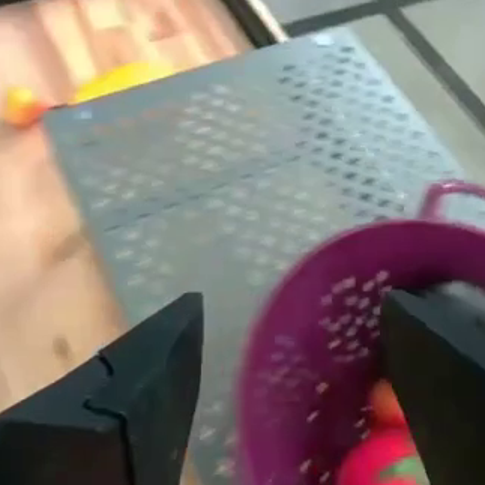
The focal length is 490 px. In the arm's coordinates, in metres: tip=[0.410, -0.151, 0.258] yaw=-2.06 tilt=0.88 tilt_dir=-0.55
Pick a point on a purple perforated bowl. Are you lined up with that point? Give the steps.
Purple perforated bowl: at (308, 374)
Spot straight below the gripper: (270, 394)
Offset right in the picture ≈ 0.020 m
Offset up in the picture ≈ 0.014 m
Picture right, in the arm's axes = (cos(yaw), sin(yaw)) = (cos(-2.06), sin(-2.06)) = (-0.470, -0.883)
Picture up, in the arm's axes = (-sin(yaw), cos(yaw)) = (0.883, -0.470)
Move = offset right × picture right + offset up × picture up = 0.020 × (-0.470, -0.883) + 0.014 × (0.883, -0.470) = (0.003, -0.024) m
Goal = tip + move = (0.410, -0.151) + (0.003, -0.024) = (0.413, -0.175) m
Distance to move = √(0.003² + (-0.024)²) = 0.024 m
Lined up (within 0.02 m)? 0.024 ≥ 0.02, so no
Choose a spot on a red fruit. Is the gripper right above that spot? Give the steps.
Red fruit: at (382, 479)
Spot straight below the gripper: (270, 394)
Offset right in the picture ≈ 0.037 m
Offset up in the picture ≈ -0.029 m
Picture right, in the arm's axes = (cos(yaw), sin(yaw)) = (cos(-2.06), sin(-2.06)) = (-0.470, -0.883)
Picture up, in the arm's axes = (-sin(yaw), cos(yaw)) = (0.883, -0.470)
Move = offset right × picture right + offset up × picture up = 0.037 × (-0.470, -0.883) + (-0.029) × (0.883, -0.470) = (-0.043, -0.019) m
Goal = tip + move = (0.410, -0.151) + (-0.043, -0.019) = (0.367, -0.170) m
Distance to move = √((-0.043)² + (-0.019)²) = 0.047 m
Lined up (within 0.02 m)? 0.047 ≥ 0.02, so no
